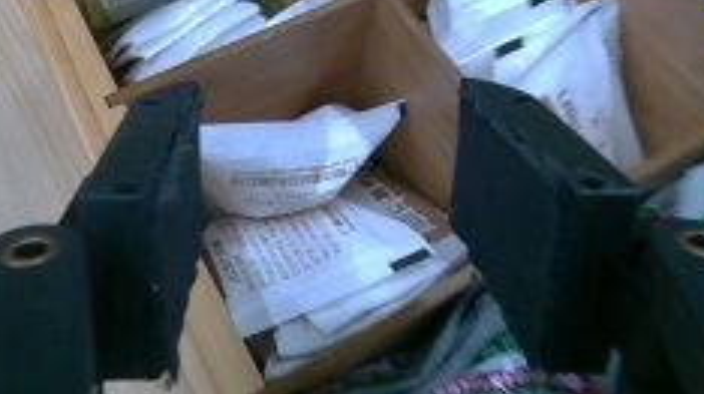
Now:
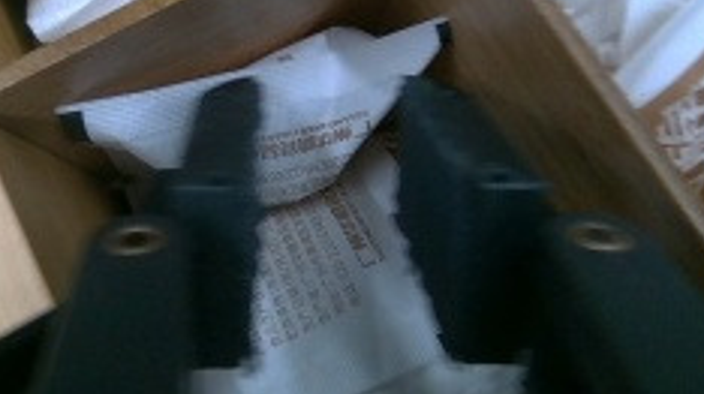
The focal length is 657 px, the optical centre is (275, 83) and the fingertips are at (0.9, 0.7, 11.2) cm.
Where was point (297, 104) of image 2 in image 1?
[309, 149]
